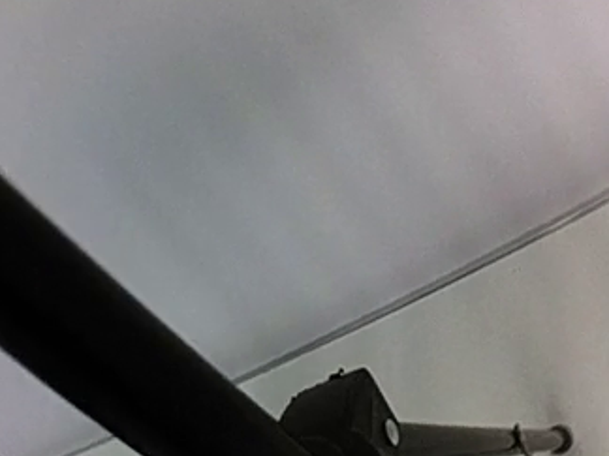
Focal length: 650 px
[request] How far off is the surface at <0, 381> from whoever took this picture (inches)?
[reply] 29.7
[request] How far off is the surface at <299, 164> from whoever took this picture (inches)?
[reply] 21.6
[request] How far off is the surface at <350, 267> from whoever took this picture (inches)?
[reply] 24.1
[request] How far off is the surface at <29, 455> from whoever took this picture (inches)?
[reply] 33.3
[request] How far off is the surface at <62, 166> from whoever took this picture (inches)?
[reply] 22.1
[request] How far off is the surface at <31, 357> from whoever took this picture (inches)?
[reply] 3.2
